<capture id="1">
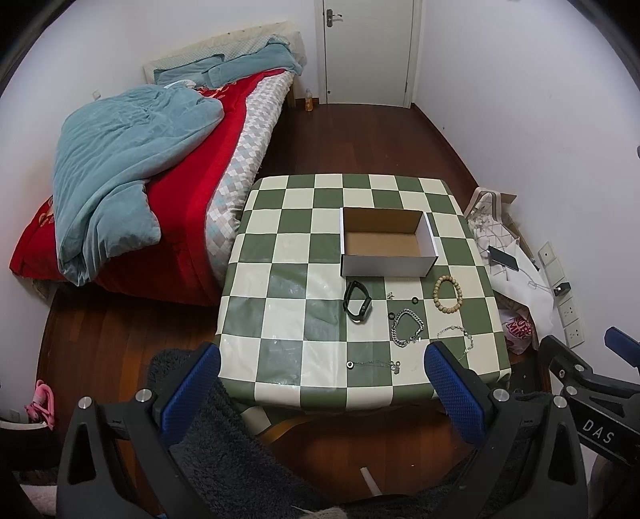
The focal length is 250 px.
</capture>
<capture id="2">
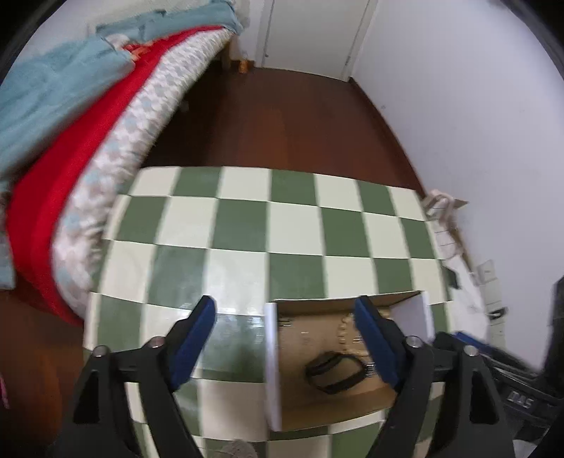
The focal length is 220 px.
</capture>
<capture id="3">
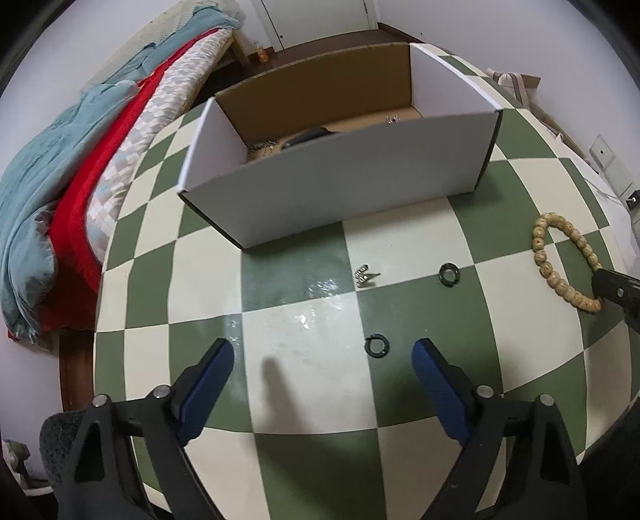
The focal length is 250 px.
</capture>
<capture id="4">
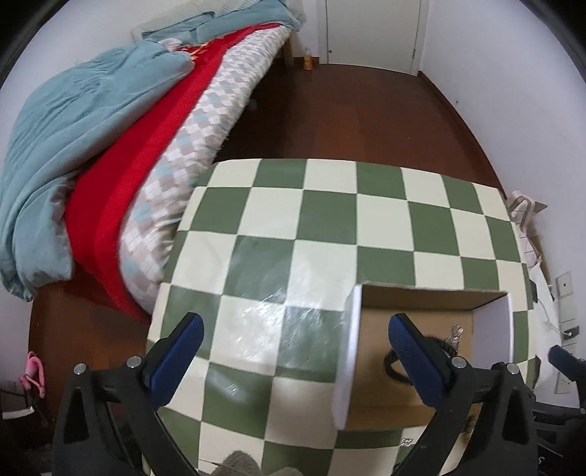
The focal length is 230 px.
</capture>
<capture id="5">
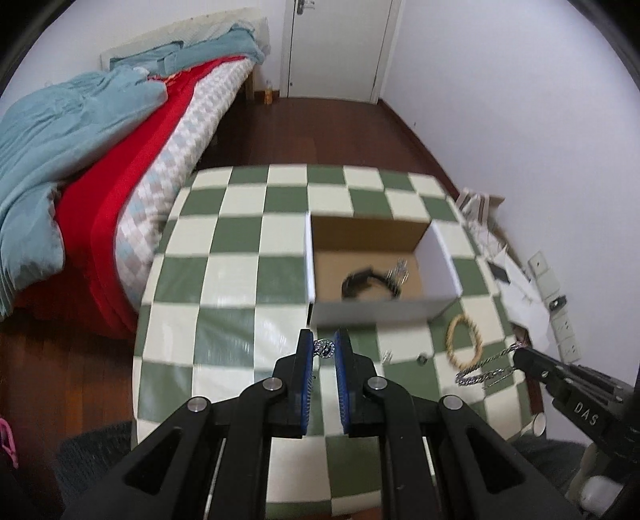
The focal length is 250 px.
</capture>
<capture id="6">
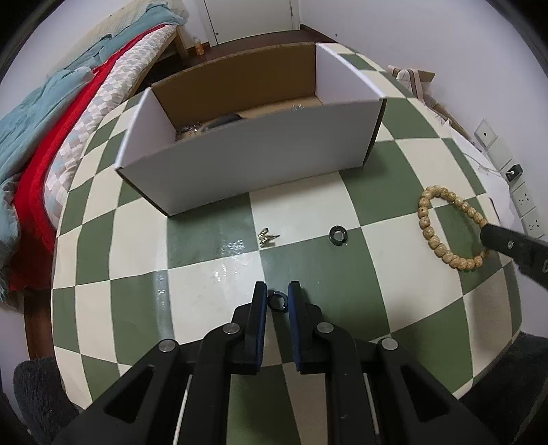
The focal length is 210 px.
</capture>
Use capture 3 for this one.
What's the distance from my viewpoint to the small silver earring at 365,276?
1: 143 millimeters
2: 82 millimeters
1
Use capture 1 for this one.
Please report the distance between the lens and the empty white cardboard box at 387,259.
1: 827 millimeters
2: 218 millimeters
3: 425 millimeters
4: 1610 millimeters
3
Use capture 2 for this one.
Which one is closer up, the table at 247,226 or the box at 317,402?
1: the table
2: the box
2
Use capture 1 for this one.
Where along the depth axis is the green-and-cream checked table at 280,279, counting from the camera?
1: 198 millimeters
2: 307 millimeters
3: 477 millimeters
3
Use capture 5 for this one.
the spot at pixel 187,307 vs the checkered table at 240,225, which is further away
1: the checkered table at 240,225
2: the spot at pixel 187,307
1
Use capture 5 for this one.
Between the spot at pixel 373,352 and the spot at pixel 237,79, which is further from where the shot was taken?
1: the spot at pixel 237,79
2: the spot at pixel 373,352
1
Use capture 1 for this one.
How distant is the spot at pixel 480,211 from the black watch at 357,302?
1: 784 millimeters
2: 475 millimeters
1
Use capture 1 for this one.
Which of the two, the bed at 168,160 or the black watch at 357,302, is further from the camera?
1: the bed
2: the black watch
1
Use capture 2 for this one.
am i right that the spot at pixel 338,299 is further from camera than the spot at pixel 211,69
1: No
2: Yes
1
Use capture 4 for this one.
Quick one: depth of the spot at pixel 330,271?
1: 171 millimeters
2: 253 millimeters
2
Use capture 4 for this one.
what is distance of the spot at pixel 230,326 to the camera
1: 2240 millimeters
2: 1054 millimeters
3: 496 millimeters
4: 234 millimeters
4
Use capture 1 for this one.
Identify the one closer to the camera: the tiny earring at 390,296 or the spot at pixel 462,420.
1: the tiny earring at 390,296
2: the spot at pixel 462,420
2
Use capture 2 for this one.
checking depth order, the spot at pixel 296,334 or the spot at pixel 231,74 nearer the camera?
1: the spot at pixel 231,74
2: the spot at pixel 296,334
2
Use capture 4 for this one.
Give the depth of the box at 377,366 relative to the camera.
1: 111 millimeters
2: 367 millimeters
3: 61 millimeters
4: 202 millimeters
4
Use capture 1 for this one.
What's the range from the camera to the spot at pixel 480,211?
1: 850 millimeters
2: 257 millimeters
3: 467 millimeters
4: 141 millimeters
1
